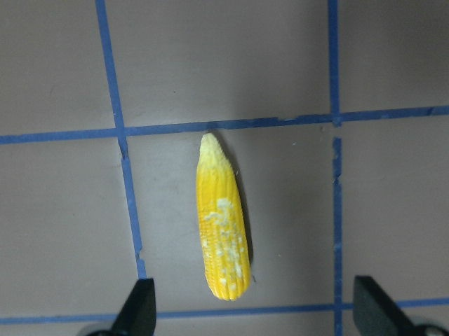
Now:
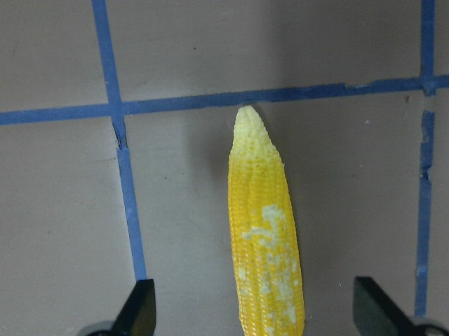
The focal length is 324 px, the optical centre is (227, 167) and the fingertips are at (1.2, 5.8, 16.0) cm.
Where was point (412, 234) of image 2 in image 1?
[330, 221]
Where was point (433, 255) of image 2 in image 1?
[345, 236]
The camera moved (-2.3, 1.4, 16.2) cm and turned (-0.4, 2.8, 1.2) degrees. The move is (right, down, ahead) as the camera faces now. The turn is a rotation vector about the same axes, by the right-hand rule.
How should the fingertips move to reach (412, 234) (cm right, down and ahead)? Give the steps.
Match in image 1: (330, 221)
Lens distortion: small
Without the rotation = (330, 221) rotated by (0.4, -2.8, -1.2) degrees = (314, 216)
Parallax in x = 314 − 412 = -98 px
Pixels from centre = 314 − 227 = 87 px
Depth = (focal length × move right − pixels from centre × move ahead) ÷ parallax = (324 × (-2.3) − 87 × 16.2) ÷ (-98) = (-745.2 − 1409.4) ÷ (-98) = -2154.6 ÷ (-98) = 22.0 cm
Right of the camera = (x − centre x) × depth ÷ focal length = (412 − 227) × 22.0 ÷ 324 = 12.6 cm
Down from the camera = (y − centre y) × depth ÷ focal length = (234 − 167) × 22.0 ÷ 324 = 4.5 cm
Offset = (right, down, depth) − fingertips = (12.6, 4.5, 22.0) − (1.2, 5.8, 16.0) = (11.4, -1.3, 6.0) cm
Is that point where the fingertips would close? no
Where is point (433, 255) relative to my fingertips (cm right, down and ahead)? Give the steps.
Match in image 1: (345, 236)
Lens distortion: small
Without the rotation = (345, 236) rotated by (0.4, -2.8, -1.2) degrees = (329, 230)
Parallax in x = 329 − 433 = -104 px
Pixels from centre = 329 − 227 = 102 px
Depth = (focal length × move right − pixels from centre × move ahead) ÷ parallax = (324 × (-2.3) − 102 × 16.2) ÷ (-104) = (-745.2 − 1652.4) ÷ (-104) = -2397.6 ÷ (-104) = 23.1 cm
Right of the camera = (x − centre x) × depth ÷ focal length = (433 − 227) × 23.1 ÷ 324 = 14.7 cm
Down from the camera = (y − centre y) × depth ÷ focal length = (255 − 167) × 23.1 ÷ 324 = 6.3 cm
Offset = (right, down, depth) − fingertips = (14.7, 6.3, 23.1) − (1.2, 5.8, 16.0) = (13.5, 0.5, 7.1) cm
Is that point where the fingertips would close? no
